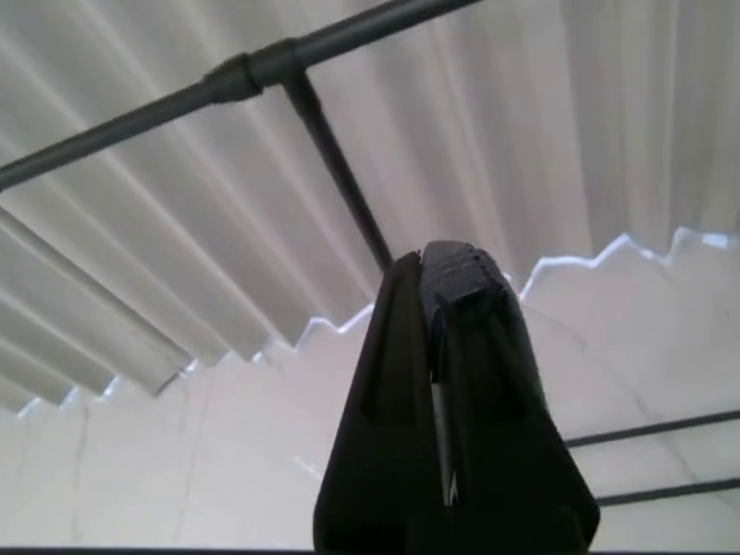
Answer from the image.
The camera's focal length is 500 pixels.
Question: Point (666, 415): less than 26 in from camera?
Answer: nope

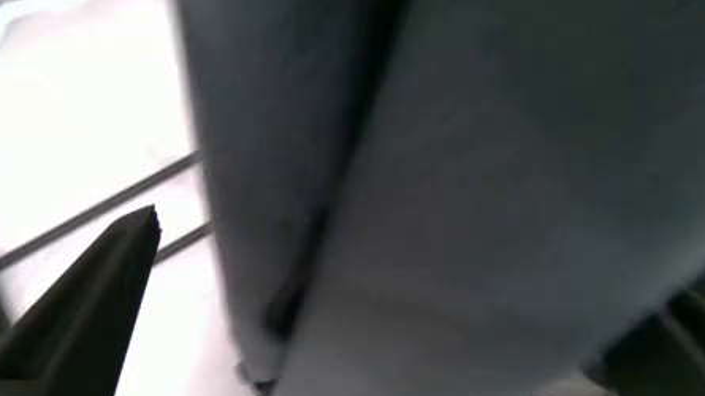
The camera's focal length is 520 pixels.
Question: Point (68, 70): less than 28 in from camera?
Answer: nope

